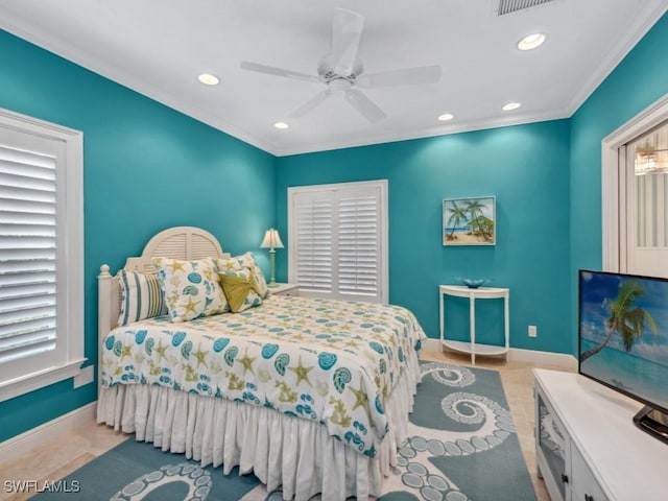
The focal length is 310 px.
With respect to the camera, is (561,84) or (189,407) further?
(561,84)

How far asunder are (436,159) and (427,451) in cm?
305

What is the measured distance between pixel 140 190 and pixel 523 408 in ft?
12.0

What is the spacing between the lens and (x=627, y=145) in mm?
2363

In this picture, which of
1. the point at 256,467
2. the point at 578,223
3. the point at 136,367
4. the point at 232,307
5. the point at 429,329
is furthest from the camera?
the point at 429,329

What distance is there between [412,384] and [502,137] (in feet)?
9.32

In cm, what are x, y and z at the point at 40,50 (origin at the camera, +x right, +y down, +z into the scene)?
(-194, -132, 202)

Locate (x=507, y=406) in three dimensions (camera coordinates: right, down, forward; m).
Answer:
(1.41, 1.26, 2.49)

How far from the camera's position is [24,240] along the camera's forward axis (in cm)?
191

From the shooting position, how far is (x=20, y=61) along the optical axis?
194 centimetres

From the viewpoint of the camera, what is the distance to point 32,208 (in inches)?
76.9

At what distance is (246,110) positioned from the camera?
322 centimetres

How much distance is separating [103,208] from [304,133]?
7.72 ft

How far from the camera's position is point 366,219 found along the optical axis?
4078mm

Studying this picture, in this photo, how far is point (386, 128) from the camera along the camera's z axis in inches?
148

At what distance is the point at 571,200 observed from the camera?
3203mm

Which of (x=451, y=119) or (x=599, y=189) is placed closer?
(x=599, y=189)

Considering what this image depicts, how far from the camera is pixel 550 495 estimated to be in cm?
156

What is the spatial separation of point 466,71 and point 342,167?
201cm

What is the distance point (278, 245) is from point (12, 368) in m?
2.71

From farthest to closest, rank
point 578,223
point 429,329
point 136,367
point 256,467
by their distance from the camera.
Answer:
point 429,329, point 578,223, point 136,367, point 256,467

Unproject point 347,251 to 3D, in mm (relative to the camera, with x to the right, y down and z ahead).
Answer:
(178, 7, 4191)

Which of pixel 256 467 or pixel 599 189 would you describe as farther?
pixel 599 189
